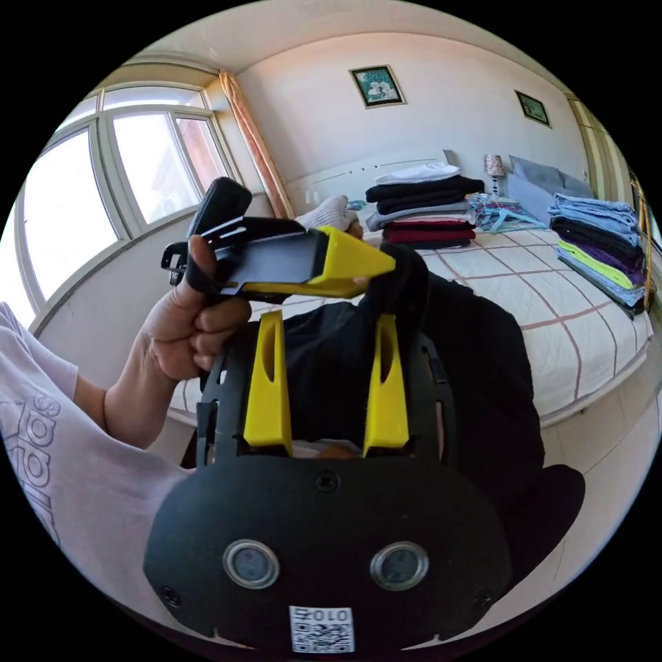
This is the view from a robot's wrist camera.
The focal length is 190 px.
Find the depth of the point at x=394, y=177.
That's 44 cm.
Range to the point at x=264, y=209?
Its depth is about 155 cm.
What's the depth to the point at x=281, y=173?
150 cm, roughly.
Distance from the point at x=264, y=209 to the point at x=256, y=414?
Looks like 201 cm.
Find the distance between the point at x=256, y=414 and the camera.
That's 7 cm.
